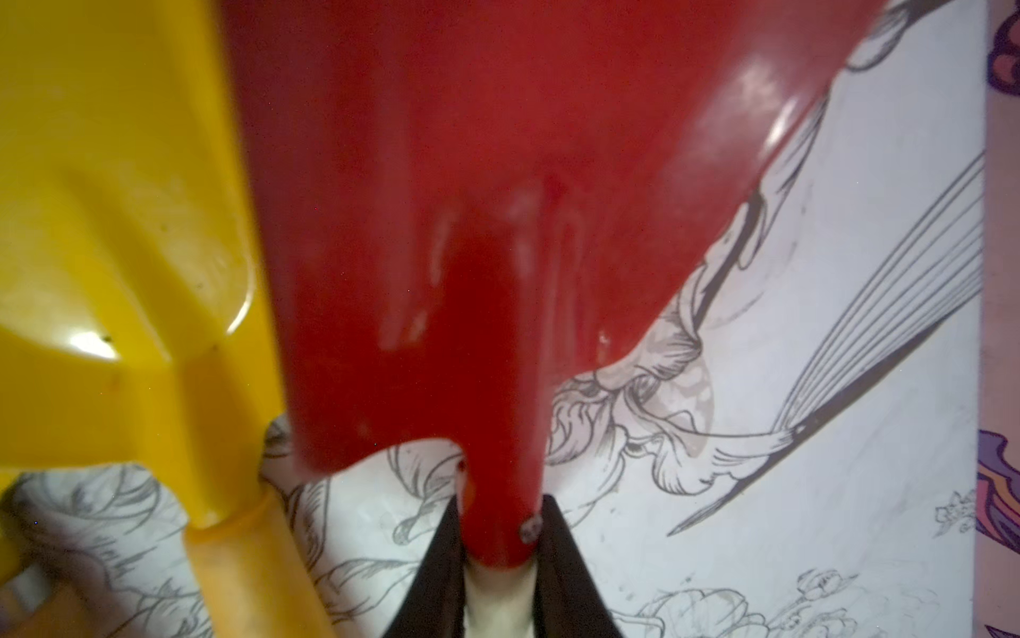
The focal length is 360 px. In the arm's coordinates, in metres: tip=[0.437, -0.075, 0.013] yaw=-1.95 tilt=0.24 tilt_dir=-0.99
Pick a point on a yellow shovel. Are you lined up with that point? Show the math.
Yellow shovel: pixel (139, 360)
Where the gripper would land: (503, 517)
Error right in the picture: about -0.072 m
Error up in the picture: about 0.047 m
Picture right, in the arm's axes = (cos(yaw), sin(yaw)) = (cos(-1.95), sin(-1.95)) = (-0.370, -0.929)
Picture up, in the arm's axes = (-sin(yaw), cos(yaw)) = (0.929, -0.370)
Move = error right * picture right + error up * picture up = -0.072 * (-0.370, -0.929) + 0.047 * (0.929, -0.370) = (0.070, 0.049) m
New position = tip + move = (0.437, -0.075) + (0.070, 0.049) = (0.507, -0.026) m
Length of the move = sqrt(0.070^2 + 0.049^2) = 0.085 m
Lined up (within 0.02 m)? 0.085 >= 0.02, so no
